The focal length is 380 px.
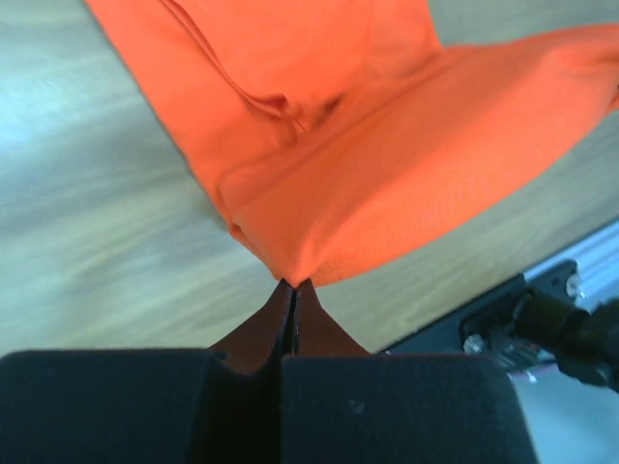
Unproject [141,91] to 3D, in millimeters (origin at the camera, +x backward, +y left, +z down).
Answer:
(-239, 108, -92)

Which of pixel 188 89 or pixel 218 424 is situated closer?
pixel 218 424

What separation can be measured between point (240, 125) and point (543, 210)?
372 millimetres

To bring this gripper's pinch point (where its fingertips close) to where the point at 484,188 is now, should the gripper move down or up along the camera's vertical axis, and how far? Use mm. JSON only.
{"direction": "up", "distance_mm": 38}

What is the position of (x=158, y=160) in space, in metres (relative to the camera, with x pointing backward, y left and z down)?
(-0.253, 0.103, -0.051)

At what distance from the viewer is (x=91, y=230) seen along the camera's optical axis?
24.6cm

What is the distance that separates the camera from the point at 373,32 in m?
0.294

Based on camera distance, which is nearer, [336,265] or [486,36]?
[336,265]

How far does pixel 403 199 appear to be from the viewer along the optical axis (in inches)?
5.69

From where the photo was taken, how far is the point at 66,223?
0.784 feet

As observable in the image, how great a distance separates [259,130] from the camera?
10.73 inches

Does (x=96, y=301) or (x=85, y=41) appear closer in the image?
(x=85, y=41)

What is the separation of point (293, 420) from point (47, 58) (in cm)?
26.5

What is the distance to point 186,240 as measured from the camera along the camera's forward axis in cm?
27.4

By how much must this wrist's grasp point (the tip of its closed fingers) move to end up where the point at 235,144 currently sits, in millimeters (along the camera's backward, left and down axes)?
(-118, 48, -84)

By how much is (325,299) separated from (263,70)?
0.194 m

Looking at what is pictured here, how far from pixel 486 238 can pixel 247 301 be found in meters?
0.270

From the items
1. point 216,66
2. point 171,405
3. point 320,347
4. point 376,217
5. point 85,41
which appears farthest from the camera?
point 216,66

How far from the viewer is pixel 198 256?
280 mm

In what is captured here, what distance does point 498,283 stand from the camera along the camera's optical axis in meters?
0.443

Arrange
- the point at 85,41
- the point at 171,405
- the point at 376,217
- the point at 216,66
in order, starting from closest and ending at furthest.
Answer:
the point at 171,405 < the point at 376,217 < the point at 85,41 < the point at 216,66

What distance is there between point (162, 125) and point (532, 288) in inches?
17.51

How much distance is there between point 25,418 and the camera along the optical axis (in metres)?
0.030

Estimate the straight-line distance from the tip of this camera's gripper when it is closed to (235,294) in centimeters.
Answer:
16.3

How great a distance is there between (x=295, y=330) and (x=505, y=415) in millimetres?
66

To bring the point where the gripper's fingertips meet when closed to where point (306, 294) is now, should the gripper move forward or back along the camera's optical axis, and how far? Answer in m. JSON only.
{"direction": "back", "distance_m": 0.029}

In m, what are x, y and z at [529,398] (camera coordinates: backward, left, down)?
(-0.518, -0.301, 0.224)
